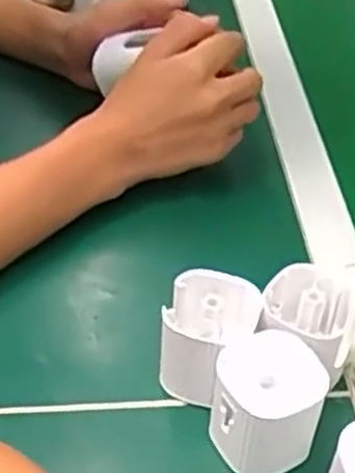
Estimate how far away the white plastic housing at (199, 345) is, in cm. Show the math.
Edges: (229, 274), (175, 399)
Real span ≈ 8.2 cm
Apparent span = √((229 − 175)² + (399 − 274)²) = 136 px
Focal length ≈ 770 px
Distance from the camera = focal length × real span ÷ apparent span = 770 × 8.2 ÷ 136 = 46.4 cm
